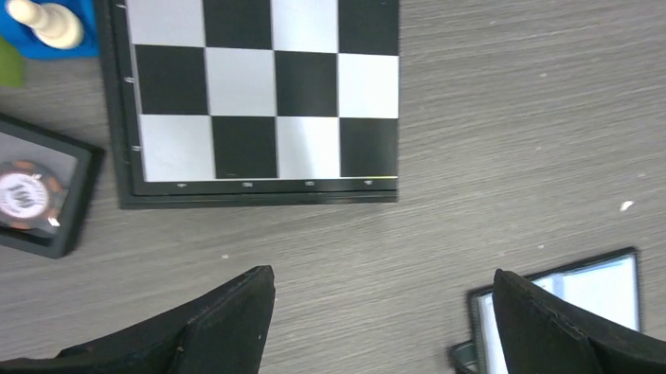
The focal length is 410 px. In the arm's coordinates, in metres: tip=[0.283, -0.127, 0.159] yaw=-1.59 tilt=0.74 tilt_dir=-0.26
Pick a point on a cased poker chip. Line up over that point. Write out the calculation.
Cased poker chip: pixel (25, 187)
Spot straight below the gripper: (339, 217)
Gap right in the image ~ -0.187 m
Gap up in the image ~ 0.025 m
Image right, in the arm's axes = (cos(yaw), sin(yaw)) = (cos(-1.59), sin(-1.59)) = (-0.019, -1.000)
Image up, in the arm's axes = (-sin(yaw), cos(yaw)) = (1.000, -0.019)
Move = gap right * image right + gap up * image up = -0.187 * (-0.019, -1.000) + 0.025 * (1.000, -0.019) = (0.029, 0.187) m
New position = tip + move = (0.283, -0.127) + (0.029, 0.187) = (0.312, 0.060) m
Length of the move = sqrt(0.029**2 + 0.187**2) = 0.189 m
Already lined up (within 0.02 m)? 0.189 >= 0.02, so no
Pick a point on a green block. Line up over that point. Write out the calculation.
Green block: pixel (6, 52)
Spot straight below the gripper: (339, 217)
Gap right in the image ~ -0.182 m
Gap up in the image ~ 0.099 m
Image right, in the arm's axes = (cos(yaw), sin(yaw)) = (cos(-1.59), sin(-1.59)) = (-0.019, -1.000)
Image up, in the arm's axes = (-sin(yaw), cos(yaw)) = (1.000, -0.019)
Move = gap right * image right + gap up * image up = -0.182 * (-0.019, -1.000) + 0.099 * (1.000, -0.019) = (0.102, 0.180) m
New position = tip + move = (0.283, -0.127) + (0.102, 0.180) = (0.385, 0.053) m
Length of the move = sqrt(0.102**2 + 0.180**2) = 0.207 m
Already lined up (within 0.02 m)? 0.207 >= 0.02, so no
